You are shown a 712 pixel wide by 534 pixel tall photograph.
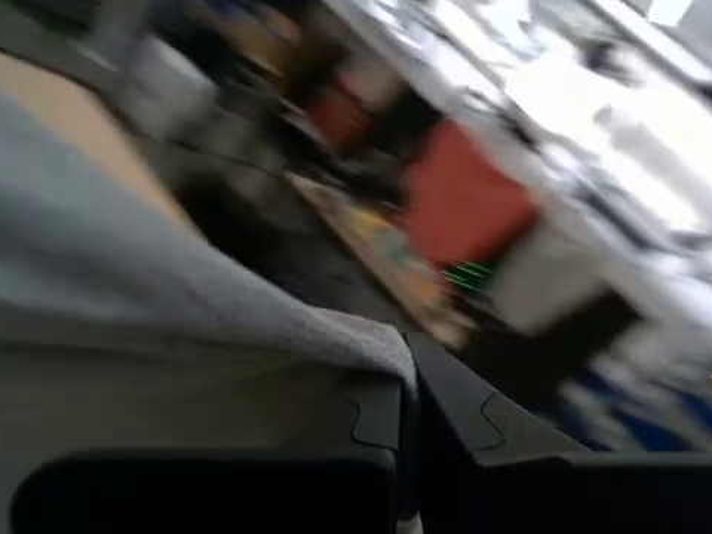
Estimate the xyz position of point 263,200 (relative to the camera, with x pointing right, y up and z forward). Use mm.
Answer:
(-577, 410, 2983)

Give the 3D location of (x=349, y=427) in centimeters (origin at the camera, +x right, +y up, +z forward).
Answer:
(-0.1, -2.1, 6.3)

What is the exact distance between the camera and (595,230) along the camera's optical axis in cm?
361.9

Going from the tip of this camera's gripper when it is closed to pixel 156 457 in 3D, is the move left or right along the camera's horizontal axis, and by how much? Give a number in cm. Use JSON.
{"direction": "left", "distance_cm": 2.4}

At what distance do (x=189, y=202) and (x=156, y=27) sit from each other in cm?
159.8

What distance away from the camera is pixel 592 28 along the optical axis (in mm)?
3346

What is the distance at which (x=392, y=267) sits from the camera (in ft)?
8.294

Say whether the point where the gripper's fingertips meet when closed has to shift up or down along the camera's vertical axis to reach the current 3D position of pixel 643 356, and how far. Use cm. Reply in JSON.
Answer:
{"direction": "down", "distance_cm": 67.3}

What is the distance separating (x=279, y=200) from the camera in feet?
9.668

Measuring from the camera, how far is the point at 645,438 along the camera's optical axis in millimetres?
3692

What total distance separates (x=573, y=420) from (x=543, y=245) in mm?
1414

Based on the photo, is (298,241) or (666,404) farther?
(666,404)

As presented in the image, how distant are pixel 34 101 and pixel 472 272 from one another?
2997 millimetres

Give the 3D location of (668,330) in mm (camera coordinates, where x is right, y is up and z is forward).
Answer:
(2369, -479, 3640)

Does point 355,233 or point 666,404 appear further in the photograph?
point 666,404

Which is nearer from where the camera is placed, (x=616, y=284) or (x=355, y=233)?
(x=355, y=233)

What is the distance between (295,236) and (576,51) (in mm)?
2451

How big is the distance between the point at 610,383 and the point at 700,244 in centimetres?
122.7

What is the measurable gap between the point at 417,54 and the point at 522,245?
1.689 m

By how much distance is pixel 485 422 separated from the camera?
65 mm

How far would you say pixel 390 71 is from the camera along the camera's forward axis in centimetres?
375.9

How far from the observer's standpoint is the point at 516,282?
3.703 m

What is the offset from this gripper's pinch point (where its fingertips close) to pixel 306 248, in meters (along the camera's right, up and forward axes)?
(-0.304, 0.128, 2.726)

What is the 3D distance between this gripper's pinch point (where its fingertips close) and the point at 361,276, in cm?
266.0

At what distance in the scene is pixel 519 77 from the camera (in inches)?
142.33
